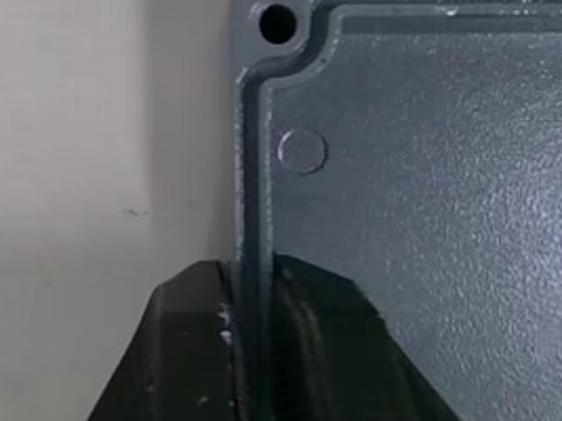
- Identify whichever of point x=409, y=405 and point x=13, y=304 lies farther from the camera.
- point x=13, y=304
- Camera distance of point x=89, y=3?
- 9.8 centimetres
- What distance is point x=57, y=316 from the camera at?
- 10.0 centimetres
